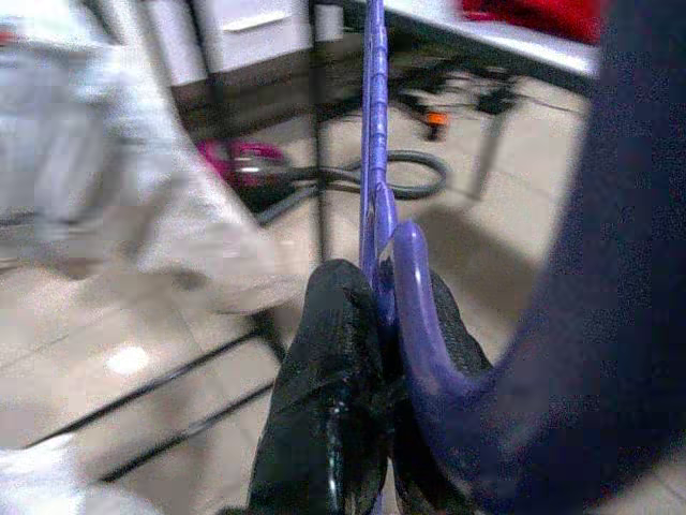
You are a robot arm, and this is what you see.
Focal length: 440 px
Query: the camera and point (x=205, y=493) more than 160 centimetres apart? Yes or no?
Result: No
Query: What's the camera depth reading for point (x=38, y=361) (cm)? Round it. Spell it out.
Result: Ninety-three centimetres
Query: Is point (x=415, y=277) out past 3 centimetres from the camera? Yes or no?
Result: Yes
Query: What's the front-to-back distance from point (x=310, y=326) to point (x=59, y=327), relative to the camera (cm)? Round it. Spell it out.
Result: Ninety-one centimetres
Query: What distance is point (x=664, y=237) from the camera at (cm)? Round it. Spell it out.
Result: Four centimetres
